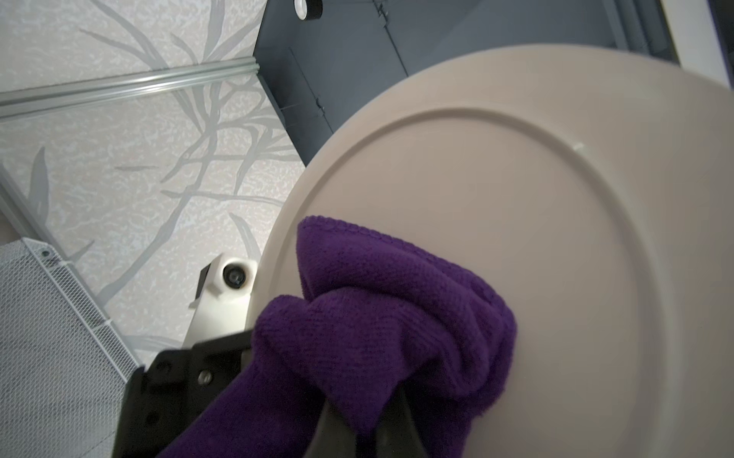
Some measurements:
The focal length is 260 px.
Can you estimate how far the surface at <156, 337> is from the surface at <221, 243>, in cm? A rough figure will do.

23

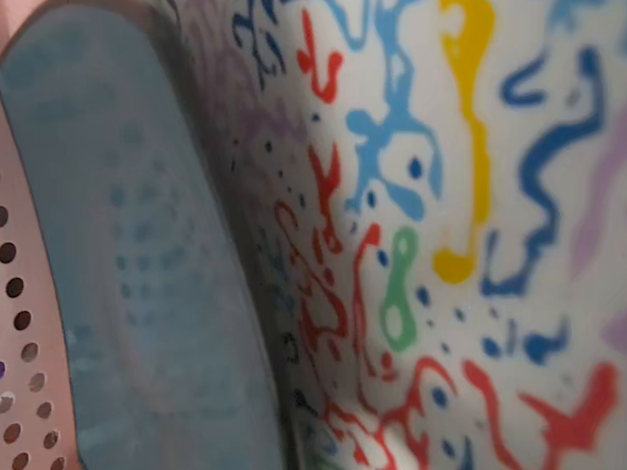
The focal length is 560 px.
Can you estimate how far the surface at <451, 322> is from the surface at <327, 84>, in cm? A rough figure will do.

4

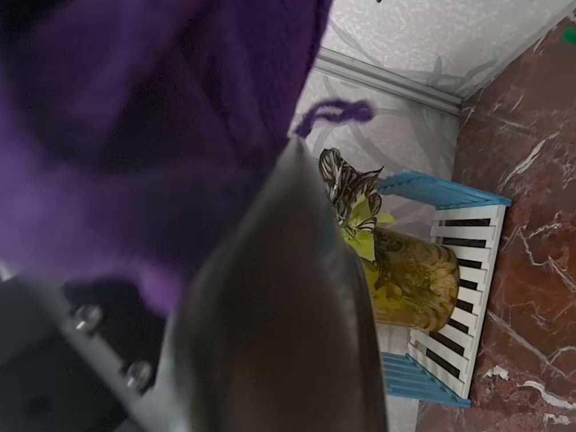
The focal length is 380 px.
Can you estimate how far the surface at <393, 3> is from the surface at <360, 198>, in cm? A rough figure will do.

32

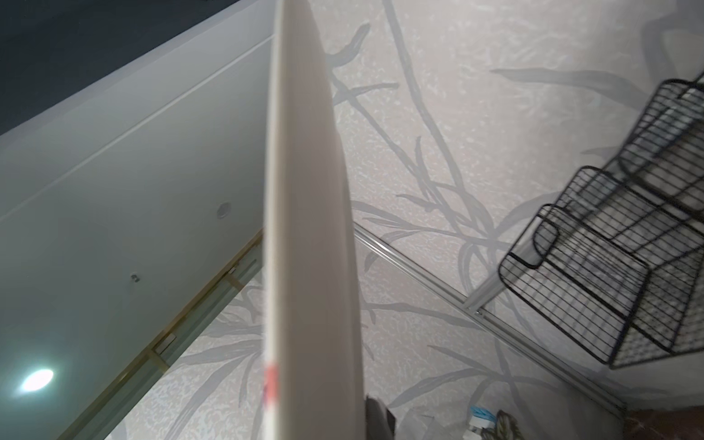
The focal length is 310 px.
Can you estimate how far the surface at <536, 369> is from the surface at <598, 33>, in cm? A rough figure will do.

73

